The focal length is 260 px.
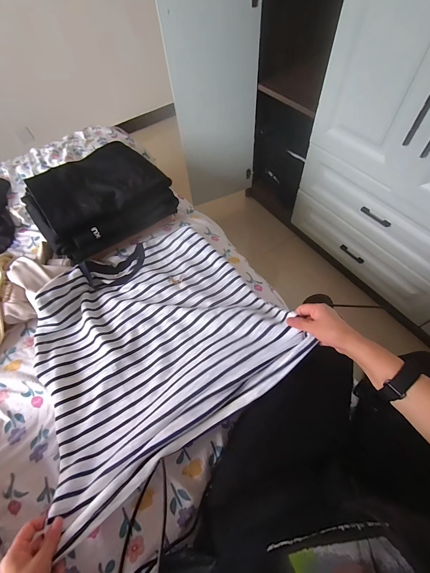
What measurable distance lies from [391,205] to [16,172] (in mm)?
1297

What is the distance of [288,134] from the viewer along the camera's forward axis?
1156mm

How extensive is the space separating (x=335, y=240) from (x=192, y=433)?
1033 mm

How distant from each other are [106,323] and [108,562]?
0.408 meters

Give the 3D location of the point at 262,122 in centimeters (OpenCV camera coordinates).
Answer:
(22.2, -76.6, 120.8)

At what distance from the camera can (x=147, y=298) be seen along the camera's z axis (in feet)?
2.035

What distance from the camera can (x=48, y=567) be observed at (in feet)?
1.109

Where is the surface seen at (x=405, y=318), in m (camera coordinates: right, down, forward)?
(0.797, 0.133, 1.084)

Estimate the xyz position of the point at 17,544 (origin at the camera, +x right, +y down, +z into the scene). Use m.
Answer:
(-0.264, 0.345, 0.345)

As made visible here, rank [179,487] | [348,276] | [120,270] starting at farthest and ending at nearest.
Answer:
1. [348,276]
2. [120,270]
3. [179,487]

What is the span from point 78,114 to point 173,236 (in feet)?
6.542

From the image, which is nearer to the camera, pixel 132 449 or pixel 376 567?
pixel 376 567

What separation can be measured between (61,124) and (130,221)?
2.006m

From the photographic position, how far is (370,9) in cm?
64.1

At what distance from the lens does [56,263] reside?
0.622 meters

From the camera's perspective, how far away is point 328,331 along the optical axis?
1.437 ft

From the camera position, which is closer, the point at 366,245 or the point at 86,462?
the point at 86,462

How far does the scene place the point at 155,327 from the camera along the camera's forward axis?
1.954 feet

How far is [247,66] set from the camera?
1028 mm

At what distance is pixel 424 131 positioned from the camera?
652 millimetres

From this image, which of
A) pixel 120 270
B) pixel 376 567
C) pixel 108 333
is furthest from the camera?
pixel 120 270

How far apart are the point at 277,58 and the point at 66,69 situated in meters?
1.673

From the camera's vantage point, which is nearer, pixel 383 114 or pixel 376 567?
pixel 376 567
